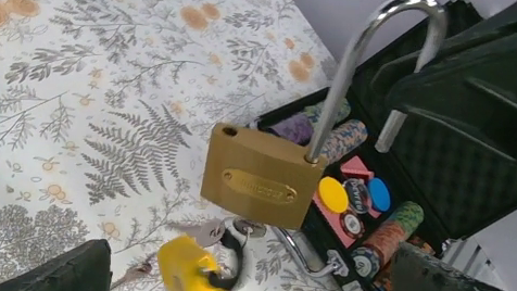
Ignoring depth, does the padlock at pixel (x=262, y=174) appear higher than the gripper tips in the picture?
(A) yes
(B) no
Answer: (A)
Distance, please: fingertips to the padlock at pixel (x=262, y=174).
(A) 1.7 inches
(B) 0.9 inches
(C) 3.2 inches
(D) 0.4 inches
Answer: (C)
